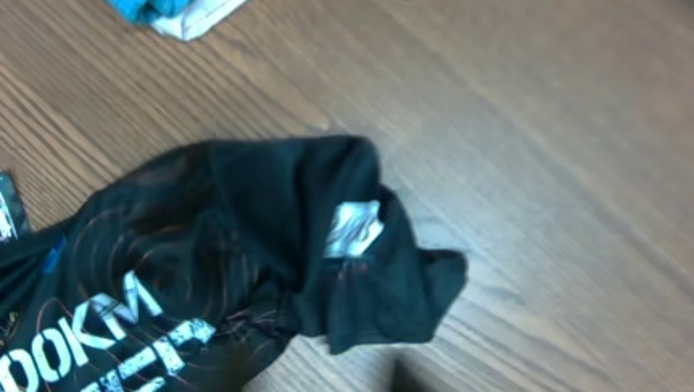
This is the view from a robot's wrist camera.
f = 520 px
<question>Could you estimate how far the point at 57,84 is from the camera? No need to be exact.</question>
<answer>Estimated at 34 cm.</answer>
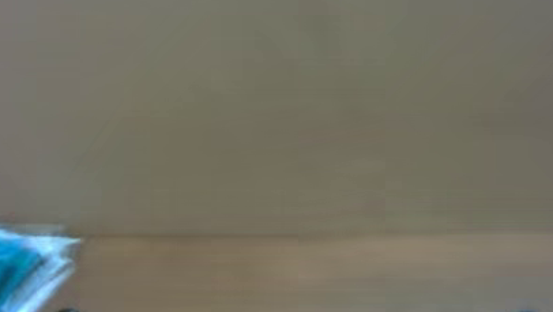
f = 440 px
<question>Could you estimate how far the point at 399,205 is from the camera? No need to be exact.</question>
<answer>Estimated at 57 cm.</answer>
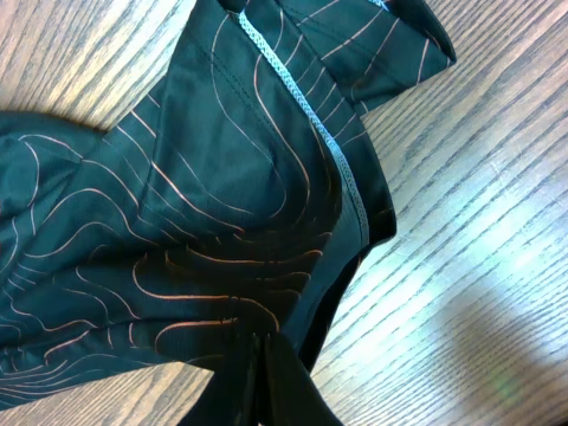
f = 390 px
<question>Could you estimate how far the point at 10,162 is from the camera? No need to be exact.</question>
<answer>Estimated at 21 cm.</answer>
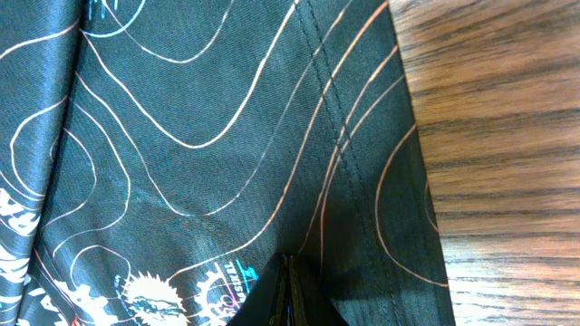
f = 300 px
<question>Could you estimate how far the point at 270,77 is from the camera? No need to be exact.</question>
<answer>Estimated at 8 cm.</answer>
